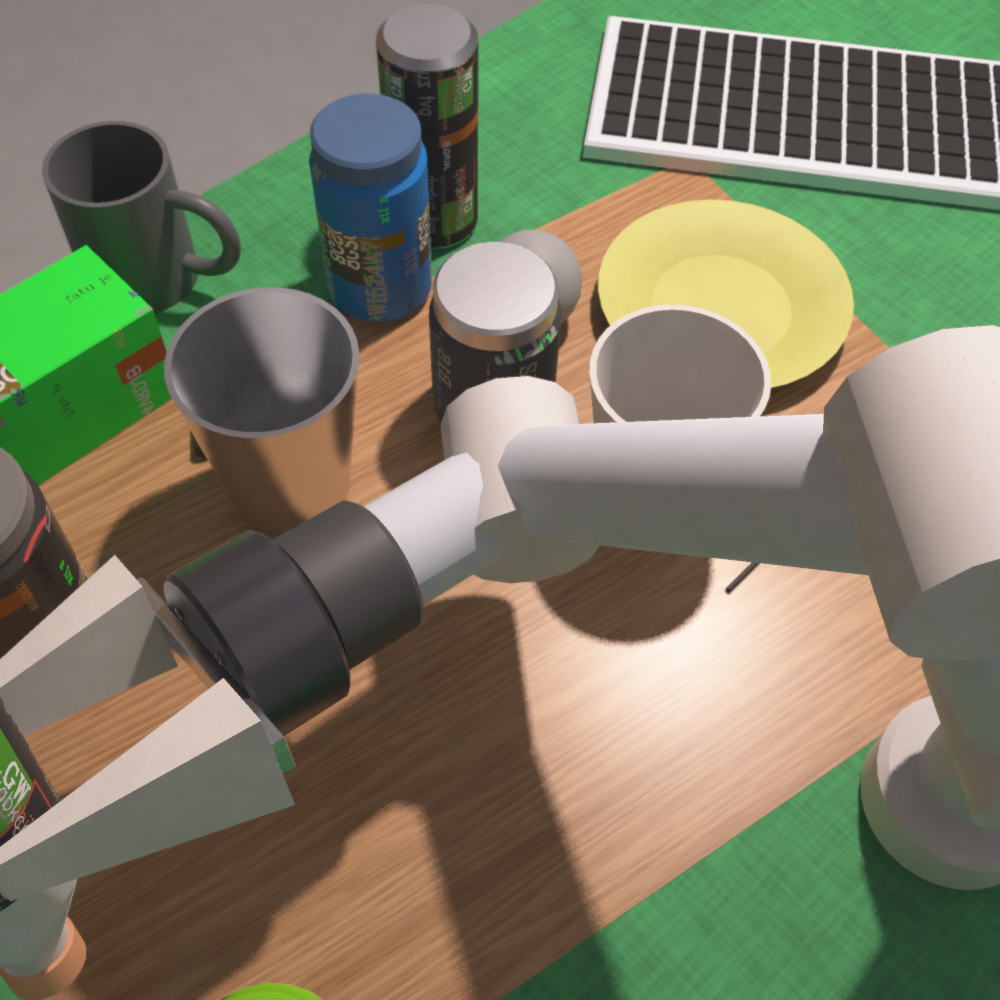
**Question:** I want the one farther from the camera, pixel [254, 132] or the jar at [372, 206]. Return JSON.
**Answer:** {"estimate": "pixel [254, 132]"}

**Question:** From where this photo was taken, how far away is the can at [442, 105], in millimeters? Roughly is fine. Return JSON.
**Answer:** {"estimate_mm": 641}

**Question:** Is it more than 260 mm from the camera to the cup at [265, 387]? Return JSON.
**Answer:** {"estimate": true}

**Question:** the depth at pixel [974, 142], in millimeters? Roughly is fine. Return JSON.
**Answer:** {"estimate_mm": 767}

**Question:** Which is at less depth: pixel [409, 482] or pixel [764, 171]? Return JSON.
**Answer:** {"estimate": "pixel [409, 482]"}

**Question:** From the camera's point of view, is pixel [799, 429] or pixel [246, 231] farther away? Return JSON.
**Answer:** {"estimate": "pixel [246, 231]"}

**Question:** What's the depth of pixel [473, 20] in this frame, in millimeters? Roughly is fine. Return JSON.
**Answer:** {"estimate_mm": 2232}

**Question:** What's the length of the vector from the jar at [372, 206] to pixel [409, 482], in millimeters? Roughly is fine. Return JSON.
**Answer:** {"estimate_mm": 187}

